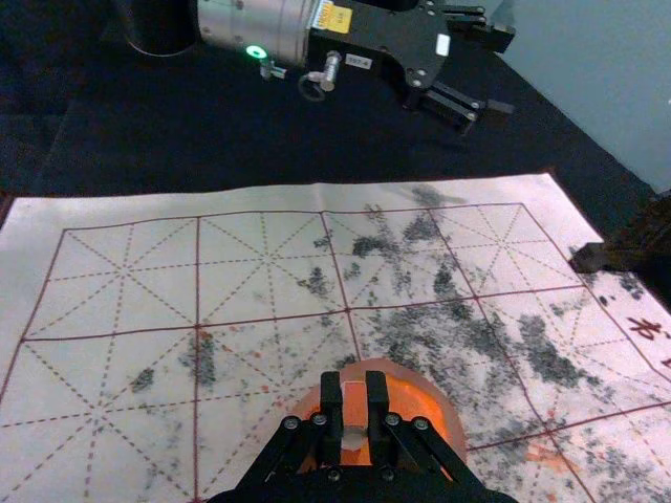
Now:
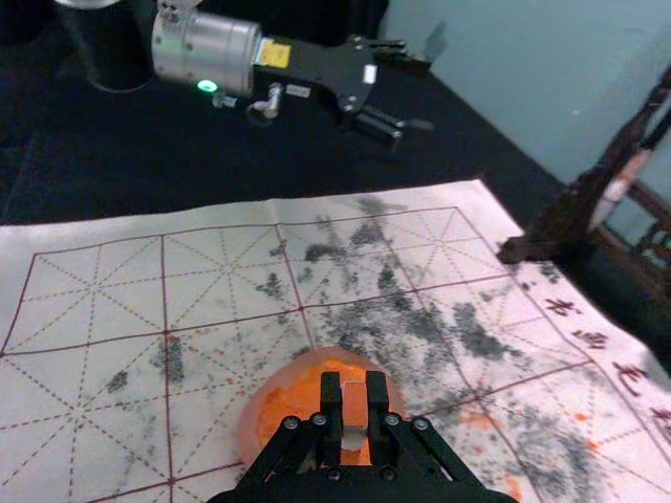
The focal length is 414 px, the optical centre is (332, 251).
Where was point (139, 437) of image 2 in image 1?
[163, 447]
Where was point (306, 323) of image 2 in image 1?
[352, 327]
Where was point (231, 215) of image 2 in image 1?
[273, 199]
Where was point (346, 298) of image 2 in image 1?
[398, 301]
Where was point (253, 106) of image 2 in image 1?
[306, 77]
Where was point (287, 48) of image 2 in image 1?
[349, 11]
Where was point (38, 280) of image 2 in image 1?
[66, 259]
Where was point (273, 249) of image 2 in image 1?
[317, 240]
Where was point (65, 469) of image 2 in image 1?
[81, 478]
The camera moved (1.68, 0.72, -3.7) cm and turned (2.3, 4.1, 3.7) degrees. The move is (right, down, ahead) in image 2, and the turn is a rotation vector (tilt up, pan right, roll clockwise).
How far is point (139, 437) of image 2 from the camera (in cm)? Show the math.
Same point in image 1: (163, 447)
Lens distortion: small
With the camera's turn undone = (163, 447) rotated by (-2.3, -4.1, -3.7) degrees = (138, 487)
Disparity in y = 487 - 437 = 50 px
Pixels from centre = 487 - 251 = 236 px
Depth = (focal length × move down - pixels from centre × move ahead) / disparity = (414 × 0.72 - 236 × (-3.7)) / 50 = (298.08 - (-873.2)) / 50 = 1171.28 / 50 = 23.4 cm
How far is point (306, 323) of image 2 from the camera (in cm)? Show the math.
Same point in image 1: (352, 327)
Lens distortion: small
With the camera's turn undone = (352, 327) rotated by (-2.3, -4.1, -3.7) degrees = (328, 344)
Disparity in x = 328 - 306 = 22 px
Pixels from centre = 328 - 332 = -4 px
Depth = (focal length × move right - pixels from centre × move ahead) / disparity = (414 × 1.68 - (-4) × (-3.7)) / 22 = (695.52 - 14.8) / 22 = 680.72 / 22 = 30.9 cm
